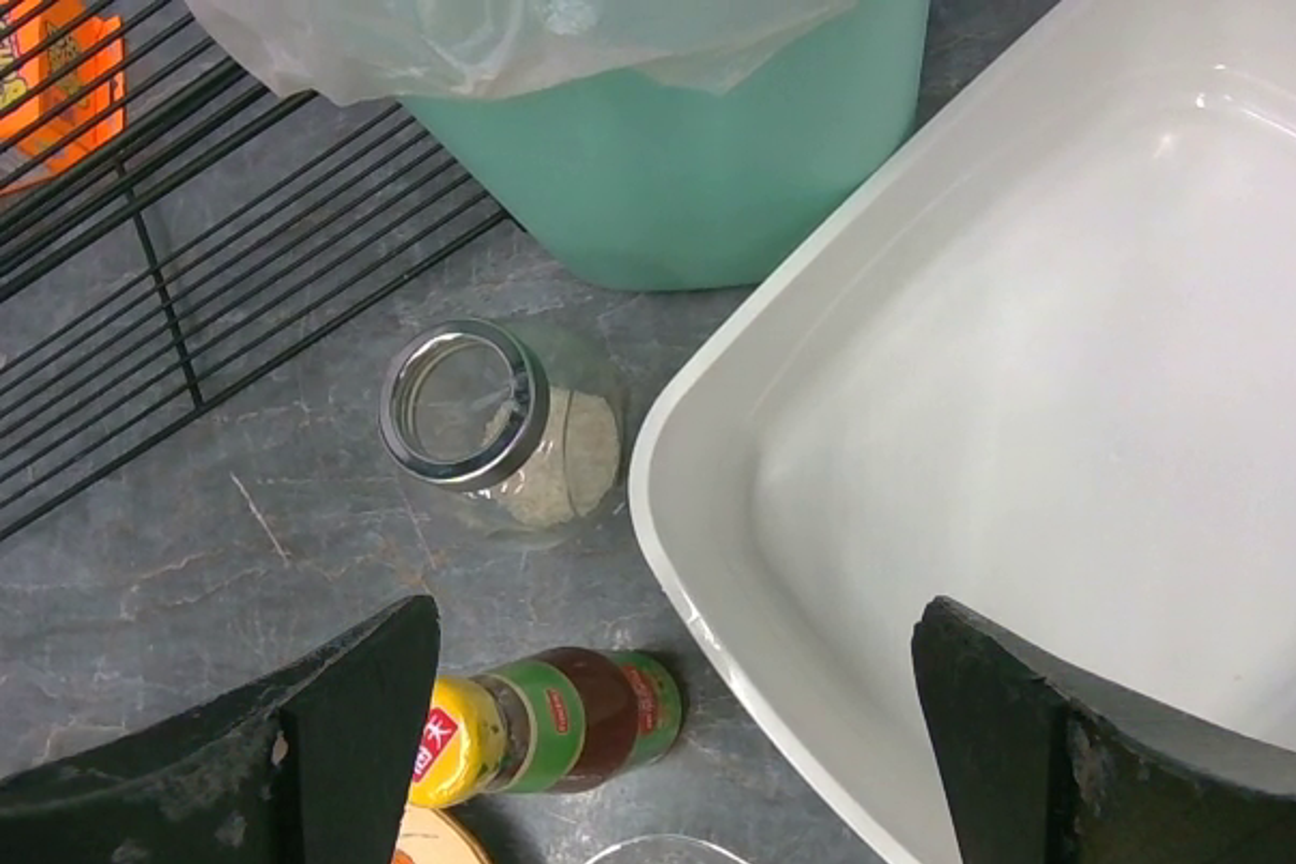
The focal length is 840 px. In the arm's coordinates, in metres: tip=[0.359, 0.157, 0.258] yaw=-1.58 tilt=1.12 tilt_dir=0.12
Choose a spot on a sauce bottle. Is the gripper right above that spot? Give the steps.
Sauce bottle: at (562, 718)
Spot straight below the gripper: (799, 667)
Error right in the image ≈ -0.062 m
Error up in the image ≈ -0.019 m
Image right, in the arm's axes = (cos(yaw), sin(yaw)) = (cos(-1.58), sin(-1.58)) = (-0.009, -1.000)
Image up, in the arm's axes = (-sin(yaw), cos(yaw)) = (1.000, -0.009)
Move = error right × image right + error up × image up = -0.062 × (-0.009, -1.000) + (-0.019) × (1.000, -0.009) = (-0.018, 0.062) m
Goal = tip + move = (0.359, 0.157) + (-0.018, 0.062) = (0.341, 0.219) m
Length of the move = √((-0.018)² + 0.062²) = 0.065 m
Lined up (within 0.02 m)? 0.065 ≥ 0.02, so no
